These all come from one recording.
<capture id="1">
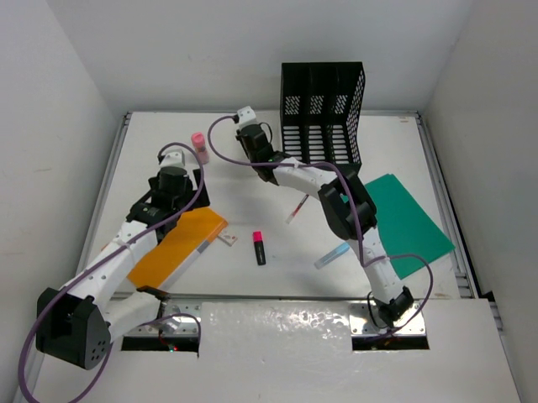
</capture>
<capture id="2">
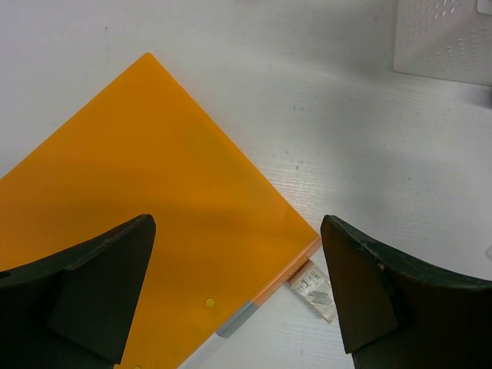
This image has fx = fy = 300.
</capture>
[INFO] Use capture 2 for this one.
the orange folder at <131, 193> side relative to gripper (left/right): left
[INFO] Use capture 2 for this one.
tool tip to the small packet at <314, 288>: 162 mm
